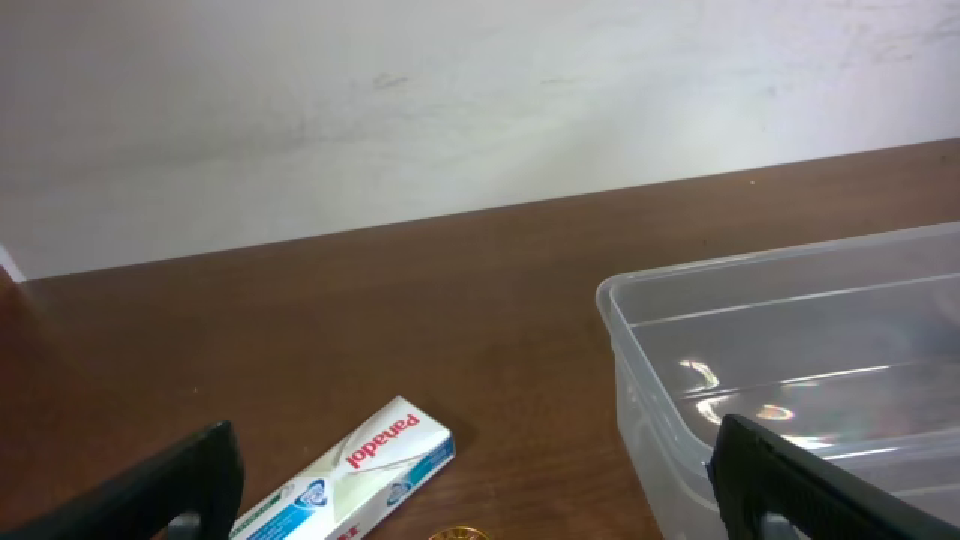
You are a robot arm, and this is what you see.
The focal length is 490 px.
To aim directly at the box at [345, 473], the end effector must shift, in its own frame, down.
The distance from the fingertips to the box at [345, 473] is 19.6 cm.
